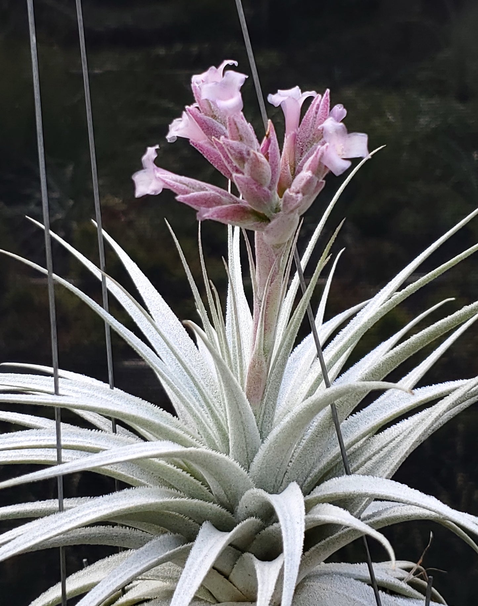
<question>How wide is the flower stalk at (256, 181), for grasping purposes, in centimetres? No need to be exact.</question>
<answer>Looks like 8 centimetres.</answer>
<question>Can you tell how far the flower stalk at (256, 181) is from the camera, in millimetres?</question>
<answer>The depth is 310 millimetres.</answer>
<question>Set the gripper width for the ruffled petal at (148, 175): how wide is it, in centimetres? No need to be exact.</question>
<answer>1 centimetre, roughly.</answer>
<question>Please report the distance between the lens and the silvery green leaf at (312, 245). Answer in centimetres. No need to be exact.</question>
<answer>Depth: 39 centimetres.</answer>
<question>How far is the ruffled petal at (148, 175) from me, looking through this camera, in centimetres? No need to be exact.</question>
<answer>About 33 centimetres from the camera.</answer>
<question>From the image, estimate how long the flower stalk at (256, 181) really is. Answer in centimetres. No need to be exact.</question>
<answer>Looks like 12 centimetres.</answer>
